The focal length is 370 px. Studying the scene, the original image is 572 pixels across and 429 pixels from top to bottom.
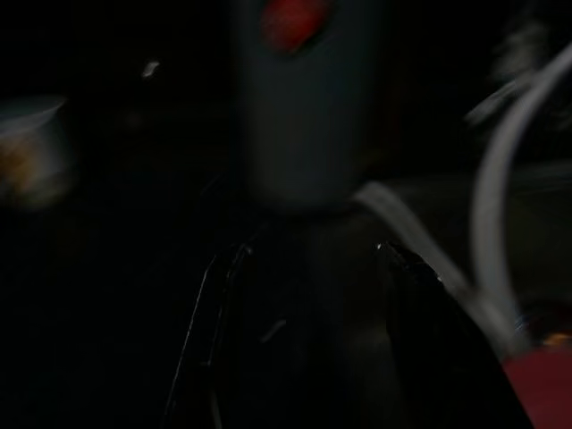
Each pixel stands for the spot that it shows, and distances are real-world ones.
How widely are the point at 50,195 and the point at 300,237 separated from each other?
24.9cm

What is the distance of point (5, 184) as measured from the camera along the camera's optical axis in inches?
12.71

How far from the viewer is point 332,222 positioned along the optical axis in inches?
13.21

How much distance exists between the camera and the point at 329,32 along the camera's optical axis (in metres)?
0.24

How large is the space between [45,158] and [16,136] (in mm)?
30

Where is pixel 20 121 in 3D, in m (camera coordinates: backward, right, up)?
(-0.317, -0.236, 0.081)

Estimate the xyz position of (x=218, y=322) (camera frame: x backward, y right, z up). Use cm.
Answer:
(-7.3, -1.4, -2.2)

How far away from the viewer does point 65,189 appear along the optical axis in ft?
1.19

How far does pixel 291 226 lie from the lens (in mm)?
328

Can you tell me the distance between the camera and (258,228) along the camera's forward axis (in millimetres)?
322

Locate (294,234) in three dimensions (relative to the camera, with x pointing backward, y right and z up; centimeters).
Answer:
(-31.9, 0.5, -1.9)

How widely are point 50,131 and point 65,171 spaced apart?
4.0 centimetres

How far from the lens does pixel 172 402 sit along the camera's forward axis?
0.06 m

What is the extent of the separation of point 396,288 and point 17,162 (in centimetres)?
36.2

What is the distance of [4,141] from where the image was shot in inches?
12.23

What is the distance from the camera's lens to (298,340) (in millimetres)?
237

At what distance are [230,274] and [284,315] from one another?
17.7cm

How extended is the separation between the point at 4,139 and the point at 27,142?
1.8 cm
